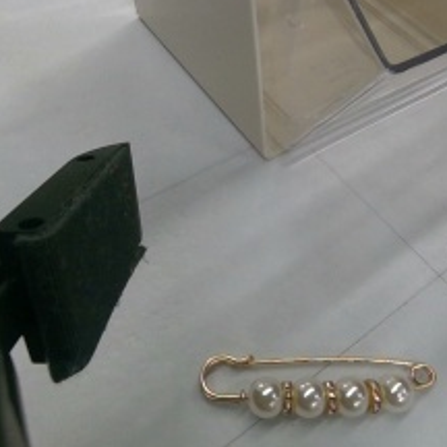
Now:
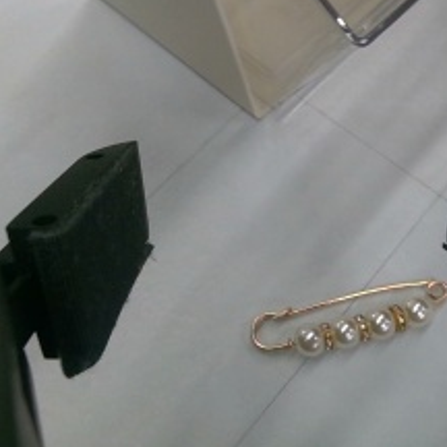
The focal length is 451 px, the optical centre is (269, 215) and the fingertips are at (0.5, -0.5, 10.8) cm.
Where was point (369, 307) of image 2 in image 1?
[343, 375]
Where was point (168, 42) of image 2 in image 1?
[196, 70]
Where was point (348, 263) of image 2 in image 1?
[329, 324]
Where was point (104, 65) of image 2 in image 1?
[127, 78]
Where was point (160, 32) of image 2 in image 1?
[191, 58]
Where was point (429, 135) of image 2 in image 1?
[436, 214]
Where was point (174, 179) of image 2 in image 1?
[164, 195]
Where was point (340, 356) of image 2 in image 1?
[297, 427]
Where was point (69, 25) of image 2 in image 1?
[106, 38]
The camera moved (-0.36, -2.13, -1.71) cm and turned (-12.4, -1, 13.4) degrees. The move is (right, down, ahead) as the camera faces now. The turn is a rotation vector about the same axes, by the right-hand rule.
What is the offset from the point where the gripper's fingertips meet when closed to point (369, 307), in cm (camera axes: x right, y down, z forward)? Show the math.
Same point in image 1: (343, 375)
Lens distortion: small
Without the rotation = (343, 375) rotated by (12.4, 1, -13.4) degrees = (370, 252)
Disparity in y = 252 − 307 = -55 px
Pixels from centre = 252 − 215 = 37 px
Depth = (focal length × move down − pixels from centre × move ahead) ÷ disparity = (451 × (-2.13) − 37 × (-1.71)) ÷ (-55) = (-960.63 − (-63.27)) ÷ (-55) = -897.36 ÷ (-55) = 16.3 cm
Right of the camera = (x − centre x) × depth ÷ focal length = (369 − 269) × 16.3 ÷ 451 = 3.6 cm
Down from the camera = (y − centre y) × depth ÷ focal length = (307 − 215) × 16.3 ÷ 451 = 3.3 cm
Offset = (right, down, depth) − fingertips = (3.6, 3.3, 16.3) − (0.5, -0.5, 10.8) = (3.1, 3.8, 5.5) cm
Between the fingers? no
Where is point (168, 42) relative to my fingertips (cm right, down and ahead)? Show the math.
Same point in image 1: (196, 70)
Lens distortion: small
Without the rotation = (196, 70) rotated by (12.4, 1, -13.4) degrees = (151, -23)
Disparity in y = -23 − 42 = -65 px
Pixels from centre = -23 − 215 = -238 px
Depth = (focal length × move down − pixels from centre × move ahead) ÷ disparity = (451 × (-2.13) − (-238) × (-1.71)) ÷ (-65) = (-960.63 − 406.98) ÷ (-65) = -1367.61 ÷ (-65) = 21.0 cm
Right of the camera = (x − centre x) × depth ÷ focal length = (168 − 269) × 21.0 ÷ 451 = -4.7 cm
Down from the camera = (y − centre y) × depth ÷ focal length = (42 − 215) × 21.0 ÷ 451 = -8.1 cm
Offset = (right, down, depth) − fingertips = (-4.7, -8.1, 21.0) − (0.5, -0.5, 10.8) = (-5.2, -7.6, 10.2) cm
Between the fingers? no
